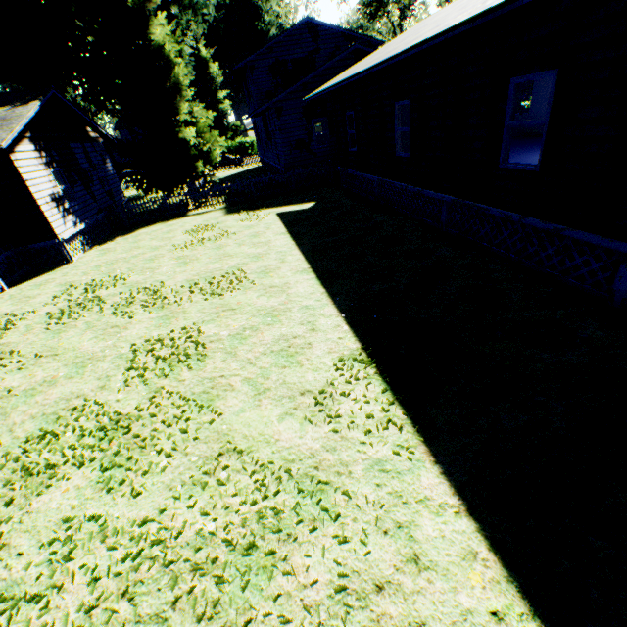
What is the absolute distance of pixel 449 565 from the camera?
276 centimetres

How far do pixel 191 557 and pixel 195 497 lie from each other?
0.63 m

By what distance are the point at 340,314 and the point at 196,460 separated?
3724mm

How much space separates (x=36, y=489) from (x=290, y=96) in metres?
20.7

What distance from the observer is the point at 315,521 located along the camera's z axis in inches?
128

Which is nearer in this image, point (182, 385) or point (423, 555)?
point (423, 555)

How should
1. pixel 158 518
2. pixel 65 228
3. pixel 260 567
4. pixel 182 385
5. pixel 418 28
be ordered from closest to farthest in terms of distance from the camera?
1. pixel 260 567
2. pixel 158 518
3. pixel 182 385
4. pixel 418 28
5. pixel 65 228

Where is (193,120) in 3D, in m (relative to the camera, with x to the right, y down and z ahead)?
(-7.81, -12.59, 20.41)

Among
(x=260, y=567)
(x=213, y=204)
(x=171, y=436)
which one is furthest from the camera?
(x=213, y=204)

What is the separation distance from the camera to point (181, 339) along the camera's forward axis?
22.0 feet

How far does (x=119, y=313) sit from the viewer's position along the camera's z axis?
27.5 feet

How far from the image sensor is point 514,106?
20.8 feet

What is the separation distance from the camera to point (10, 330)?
8.53 meters

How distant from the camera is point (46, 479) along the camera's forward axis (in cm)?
422

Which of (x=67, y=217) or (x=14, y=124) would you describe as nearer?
(x=14, y=124)

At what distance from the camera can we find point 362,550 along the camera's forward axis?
9.73ft

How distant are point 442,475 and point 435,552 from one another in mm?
756

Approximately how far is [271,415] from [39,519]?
295 cm

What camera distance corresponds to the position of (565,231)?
5719mm

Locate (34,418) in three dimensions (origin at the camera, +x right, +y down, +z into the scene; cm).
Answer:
(-472, 178, 530)

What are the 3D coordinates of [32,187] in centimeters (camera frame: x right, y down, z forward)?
(-1082, -485, 1209)

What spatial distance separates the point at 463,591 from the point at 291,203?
16.3 meters

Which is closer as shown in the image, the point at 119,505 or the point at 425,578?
the point at 425,578
